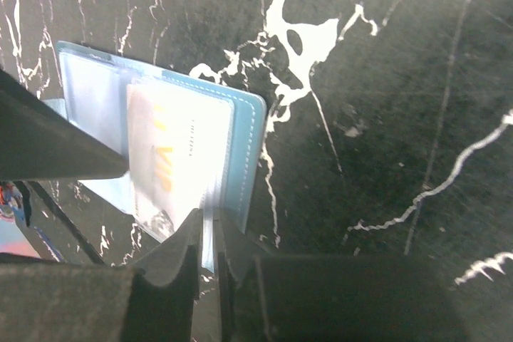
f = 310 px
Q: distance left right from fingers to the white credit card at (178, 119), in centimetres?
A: left: 1.3
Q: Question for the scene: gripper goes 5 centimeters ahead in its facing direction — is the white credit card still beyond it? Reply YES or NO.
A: NO
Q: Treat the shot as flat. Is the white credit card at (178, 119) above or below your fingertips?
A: above
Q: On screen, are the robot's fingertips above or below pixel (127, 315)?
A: above
